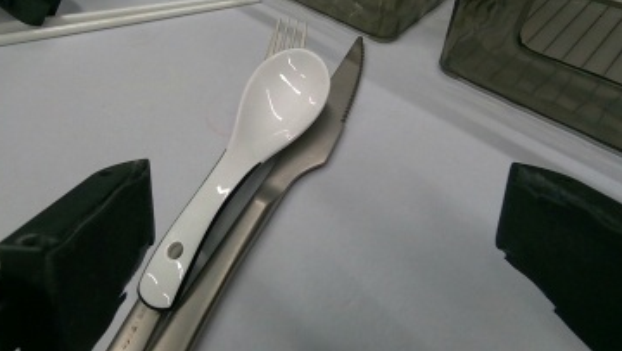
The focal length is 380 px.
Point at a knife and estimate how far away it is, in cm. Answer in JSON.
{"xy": [303, 158], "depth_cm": 17.8}
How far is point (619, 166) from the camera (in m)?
0.16
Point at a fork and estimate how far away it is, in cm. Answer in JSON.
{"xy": [135, 331], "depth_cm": 13.5}
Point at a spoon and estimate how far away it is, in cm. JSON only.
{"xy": [287, 87], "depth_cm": 18.7}
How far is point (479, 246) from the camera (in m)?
0.14
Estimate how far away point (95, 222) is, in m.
0.06
